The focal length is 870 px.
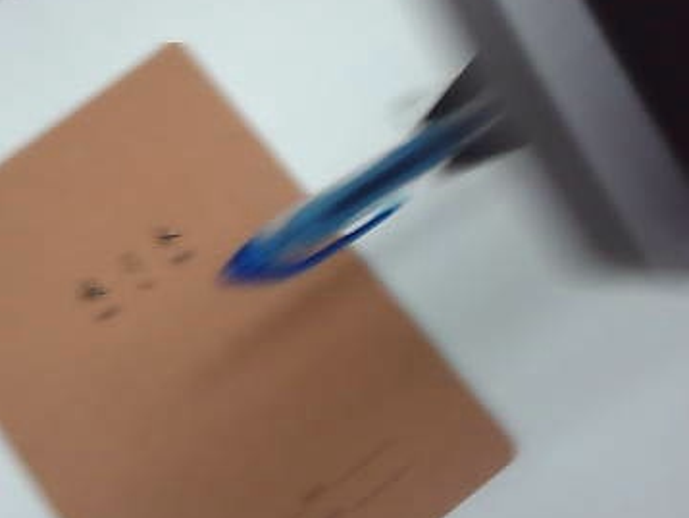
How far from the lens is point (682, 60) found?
12.0 centimetres

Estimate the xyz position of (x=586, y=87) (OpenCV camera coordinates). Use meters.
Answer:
(0.032, -0.023, 0.119)

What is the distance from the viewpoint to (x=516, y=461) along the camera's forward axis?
391 mm

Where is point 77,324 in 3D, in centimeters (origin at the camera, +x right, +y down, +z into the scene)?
(-12.4, 3.1, 39.8)

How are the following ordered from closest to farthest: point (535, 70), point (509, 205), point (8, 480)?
point (535, 70) → point (8, 480) → point (509, 205)

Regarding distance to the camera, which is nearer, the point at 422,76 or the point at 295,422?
the point at 295,422

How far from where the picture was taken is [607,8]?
11.7 cm

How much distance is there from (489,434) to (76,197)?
220mm

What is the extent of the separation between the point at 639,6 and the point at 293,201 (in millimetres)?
302

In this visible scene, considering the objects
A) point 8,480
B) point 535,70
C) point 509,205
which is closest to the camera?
point 535,70

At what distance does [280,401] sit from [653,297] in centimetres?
17.3

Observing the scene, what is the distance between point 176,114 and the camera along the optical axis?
16.59 inches

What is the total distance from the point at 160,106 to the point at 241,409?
0.500 feet

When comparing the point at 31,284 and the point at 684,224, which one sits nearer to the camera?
the point at 684,224

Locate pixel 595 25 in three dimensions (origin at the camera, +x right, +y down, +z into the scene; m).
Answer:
(0.033, -0.030, 0.117)

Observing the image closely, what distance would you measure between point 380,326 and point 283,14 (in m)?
0.164

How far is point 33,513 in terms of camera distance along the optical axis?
38.1cm

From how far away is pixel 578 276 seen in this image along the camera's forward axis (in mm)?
410

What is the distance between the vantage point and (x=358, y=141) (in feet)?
1.387

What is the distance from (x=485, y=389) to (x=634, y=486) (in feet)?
0.234

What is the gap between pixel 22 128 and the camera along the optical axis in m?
0.419

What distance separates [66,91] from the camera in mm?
424
